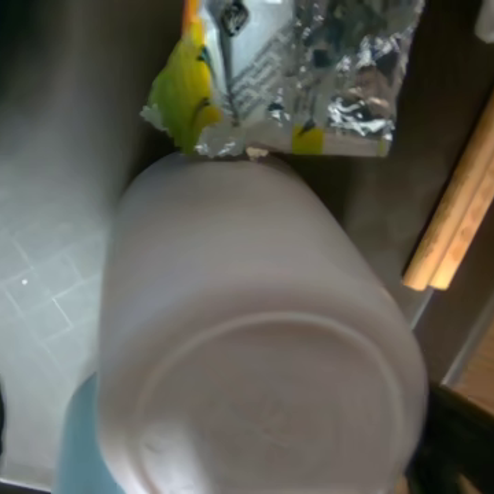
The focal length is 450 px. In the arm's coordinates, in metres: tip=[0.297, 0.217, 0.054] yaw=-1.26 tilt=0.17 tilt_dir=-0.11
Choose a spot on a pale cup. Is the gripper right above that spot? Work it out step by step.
Pale cup: at (261, 358)
Where the gripper would land: (199, 408)
Offset right in the image ≈ 0.008 m
Offset up in the image ≈ 0.025 m
Image right, in the arm's axes = (cos(yaw), sin(yaw)) = (cos(-1.26), sin(-1.26)) = (0.306, -0.952)
Image up, in the arm's axes = (-sin(yaw), cos(yaw)) = (0.952, 0.306)
Move = offset right · image right + offset up · image up = 0.008 · (0.306, -0.952) + 0.025 · (0.952, 0.306) = (0.026, 0.000) m
New position = tip + move = (0.297, 0.217) + (0.026, 0.000) = (0.323, 0.217) m
Distance to move = √(0.026² + 0.000²) = 0.026 m
Lined up (within 0.02 m)? 0.026 ≥ 0.02, so no
